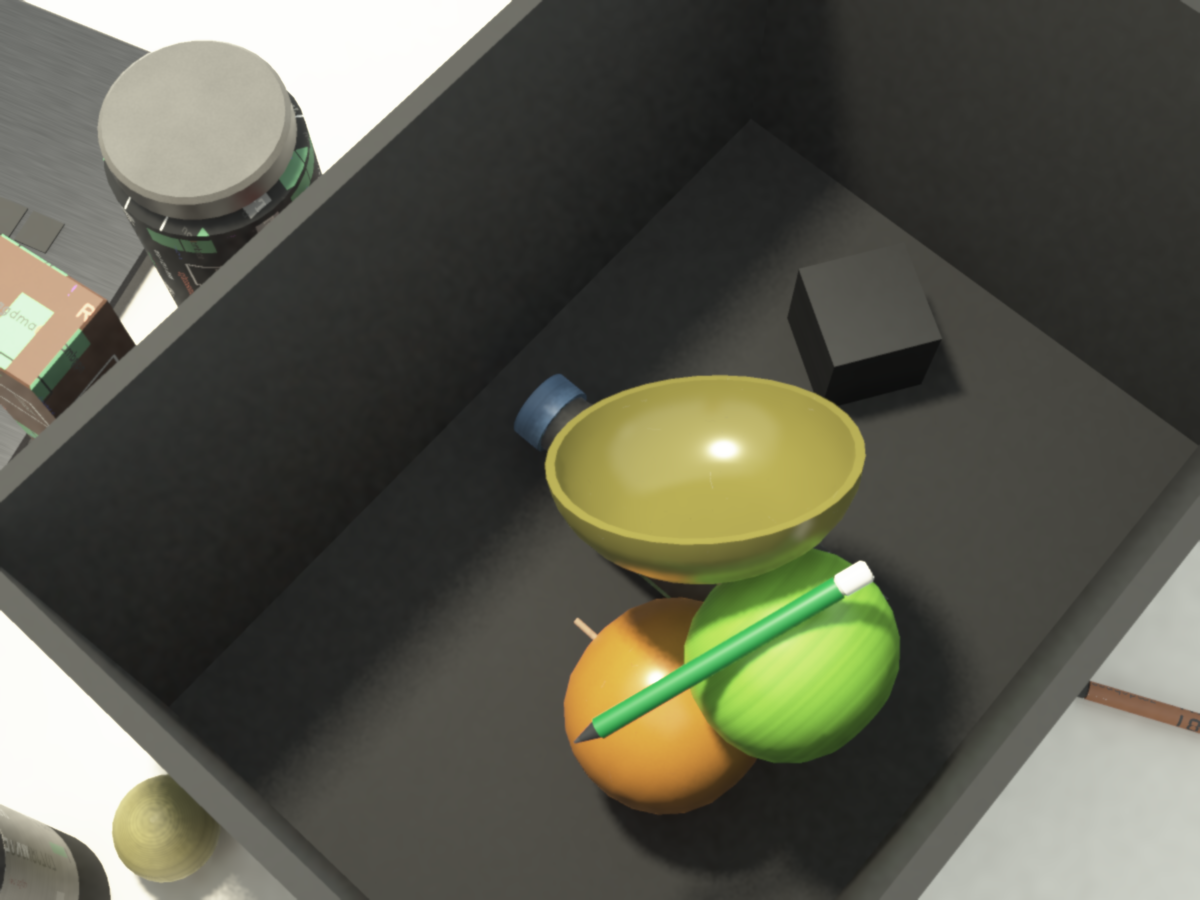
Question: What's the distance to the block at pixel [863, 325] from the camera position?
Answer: 0.644 m

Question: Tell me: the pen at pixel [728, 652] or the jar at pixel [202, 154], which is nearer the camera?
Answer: the pen

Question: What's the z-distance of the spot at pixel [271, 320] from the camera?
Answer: 0.492 m

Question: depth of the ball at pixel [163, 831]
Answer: 0.582 m

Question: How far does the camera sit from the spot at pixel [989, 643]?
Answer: 0.643 m

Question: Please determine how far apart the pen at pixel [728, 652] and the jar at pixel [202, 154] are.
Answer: 0.274 m

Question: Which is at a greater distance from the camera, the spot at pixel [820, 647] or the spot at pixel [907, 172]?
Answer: the spot at pixel [907, 172]

